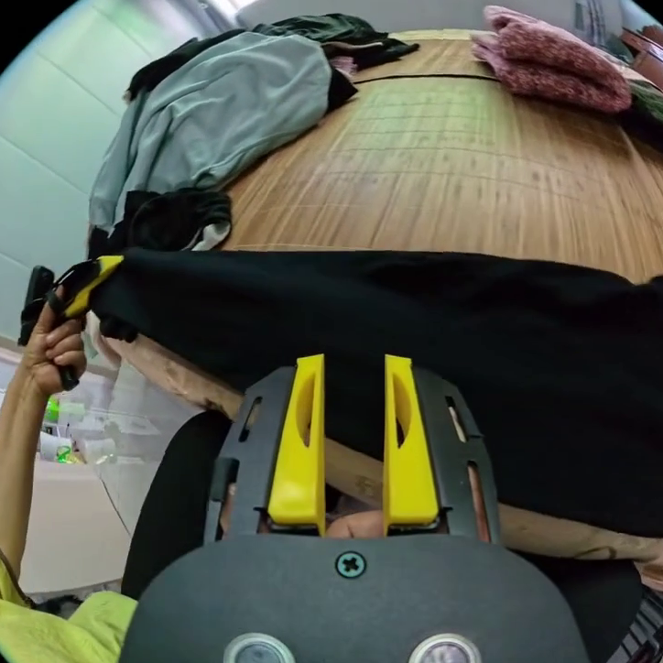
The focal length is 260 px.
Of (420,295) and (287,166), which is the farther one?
(287,166)

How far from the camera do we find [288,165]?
0.474m

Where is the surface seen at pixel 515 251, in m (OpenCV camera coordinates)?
(0.196, -0.096, 0.230)

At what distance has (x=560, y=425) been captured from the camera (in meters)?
0.143

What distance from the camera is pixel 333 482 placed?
24.8cm

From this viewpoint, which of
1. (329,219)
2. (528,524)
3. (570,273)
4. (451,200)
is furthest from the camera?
(329,219)

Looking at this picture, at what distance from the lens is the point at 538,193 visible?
0.244 meters

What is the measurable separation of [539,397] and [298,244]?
0.342 metres

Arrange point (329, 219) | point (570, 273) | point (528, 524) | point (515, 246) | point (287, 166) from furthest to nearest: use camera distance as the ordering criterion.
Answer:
point (287, 166), point (329, 219), point (515, 246), point (570, 273), point (528, 524)

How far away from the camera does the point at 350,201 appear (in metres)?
0.354

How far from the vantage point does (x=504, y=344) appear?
0.190m

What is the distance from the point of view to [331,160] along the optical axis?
0.420 metres

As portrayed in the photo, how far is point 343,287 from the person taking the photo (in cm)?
27.8

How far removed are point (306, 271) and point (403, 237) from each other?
123 millimetres

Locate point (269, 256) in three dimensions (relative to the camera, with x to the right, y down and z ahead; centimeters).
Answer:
(-8.6, -10.4, 34.7)

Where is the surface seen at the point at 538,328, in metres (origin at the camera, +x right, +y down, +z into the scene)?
(0.183, -0.010, 0.182)

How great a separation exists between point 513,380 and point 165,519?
447 millimetres

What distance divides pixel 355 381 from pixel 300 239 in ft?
0.760

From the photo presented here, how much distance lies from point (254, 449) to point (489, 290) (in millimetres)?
234

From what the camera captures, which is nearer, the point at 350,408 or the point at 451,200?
the point at 350,408

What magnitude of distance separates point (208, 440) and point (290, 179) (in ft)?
1.516

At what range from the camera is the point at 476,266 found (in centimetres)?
22.6
